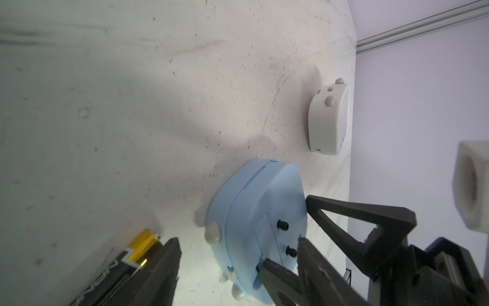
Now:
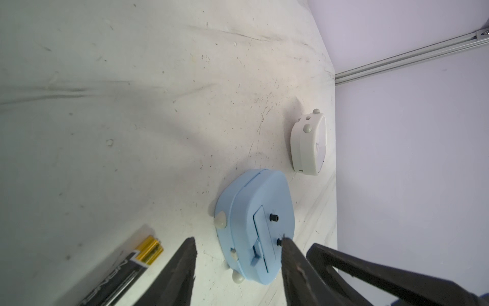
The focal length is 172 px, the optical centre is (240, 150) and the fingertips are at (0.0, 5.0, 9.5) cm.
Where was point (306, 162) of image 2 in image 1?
[326, 140]
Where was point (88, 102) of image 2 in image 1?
[46, 53]
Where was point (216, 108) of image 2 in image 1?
[224, 73]
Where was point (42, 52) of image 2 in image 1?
out of view
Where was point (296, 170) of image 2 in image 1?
[313, 149]
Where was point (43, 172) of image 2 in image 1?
out of view
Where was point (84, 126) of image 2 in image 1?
[43, 88]
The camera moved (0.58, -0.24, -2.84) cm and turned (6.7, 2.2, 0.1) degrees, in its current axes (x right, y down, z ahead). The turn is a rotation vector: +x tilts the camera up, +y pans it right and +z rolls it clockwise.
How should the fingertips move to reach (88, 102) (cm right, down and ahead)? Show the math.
Same point in image 1: (46, 53)
Lens distortion: small
With the camera's turn undone = (46, 53) rotated by (-6.7, -2.2, -0.1) degrees = (42, 75)
Disparity in x = 42 − 88 = -46 px
Pixels from centre = 42 − 240 = -198 px
Depth = (focal length × move right − pixels from centre × move ahead) / disparity = (172 × 0.58 − (-198) × (-2.84)) / (-46) = (99.76 − 562.32) / (-46) = -462.56 / (-46) = 10.1 cm
Right of the camera = (x − centre x) × depth / focal length = (88 − 240) × 10.1 / 172 = -8.9 cm
Down from the camera = (y − centre y) × depth / focal length = (102 − 150) × 10.1 / 172 = -2.8 cm
Offset = (right, down, depth) − fingertips = (-8.9, -2.8, 10.1) − (0.0, 5.0, 9.5) = (-8.9, -7.8, 0.6) cm
Between the fingers? no
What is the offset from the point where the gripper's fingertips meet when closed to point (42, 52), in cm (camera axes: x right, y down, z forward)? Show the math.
Same point in image 1: out of view, so can't triangulate
Depth by eye ≈ 8.5 cm
Right of the camera ≈ -9.8 cm
Down from the camera ≈ -4.6 cm
Offset = (right, down, depth) − fingertips = (-9.8, -4.6, 8.5) − (0.0, 5.0, 9.5) = (-9.8, -9.6, -1.0) cm
Between the fingers? no
